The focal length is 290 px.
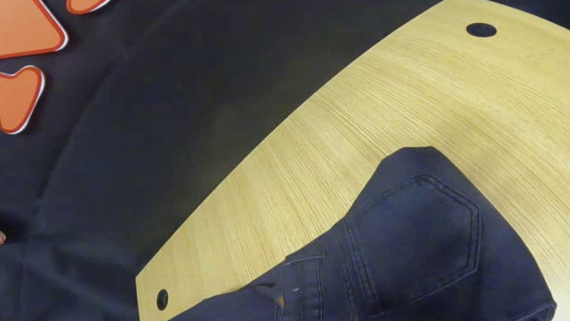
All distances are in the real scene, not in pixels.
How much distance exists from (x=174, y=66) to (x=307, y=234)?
321 mm

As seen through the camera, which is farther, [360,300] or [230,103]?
[230,103]

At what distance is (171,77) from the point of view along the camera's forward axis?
0.362m

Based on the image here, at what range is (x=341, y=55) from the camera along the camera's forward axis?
46.6 centimetres

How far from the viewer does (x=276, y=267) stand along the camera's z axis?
358 millimetres

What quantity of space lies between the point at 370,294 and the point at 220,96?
0.368 meters

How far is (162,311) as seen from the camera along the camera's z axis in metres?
0.522

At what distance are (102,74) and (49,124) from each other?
0.115 m

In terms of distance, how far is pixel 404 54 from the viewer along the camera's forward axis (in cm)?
42.5

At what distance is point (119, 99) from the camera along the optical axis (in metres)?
0.342

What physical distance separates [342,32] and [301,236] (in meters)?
0.379

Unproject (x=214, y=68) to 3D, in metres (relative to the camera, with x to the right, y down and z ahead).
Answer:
(-0.098, -0.156, 0.384)

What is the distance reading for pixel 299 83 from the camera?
475 millimetres

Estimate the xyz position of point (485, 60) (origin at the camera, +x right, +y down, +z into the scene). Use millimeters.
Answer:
(290, -189, 318)

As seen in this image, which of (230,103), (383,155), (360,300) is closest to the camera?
(360,300)

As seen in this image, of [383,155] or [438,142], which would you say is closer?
[438,142]

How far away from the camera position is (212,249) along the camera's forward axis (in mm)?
493

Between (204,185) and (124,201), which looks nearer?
(124,201)

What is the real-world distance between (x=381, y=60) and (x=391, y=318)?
43.9 cm

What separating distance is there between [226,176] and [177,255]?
0.237 meters

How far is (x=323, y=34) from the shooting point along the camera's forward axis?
16.44 inches

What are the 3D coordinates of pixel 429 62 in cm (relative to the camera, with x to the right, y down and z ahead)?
(22.1, -18.6, 38.3)

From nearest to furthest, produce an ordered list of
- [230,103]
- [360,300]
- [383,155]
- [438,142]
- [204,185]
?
[360,300], [438,142], [383,155], [230,103], [204,185]
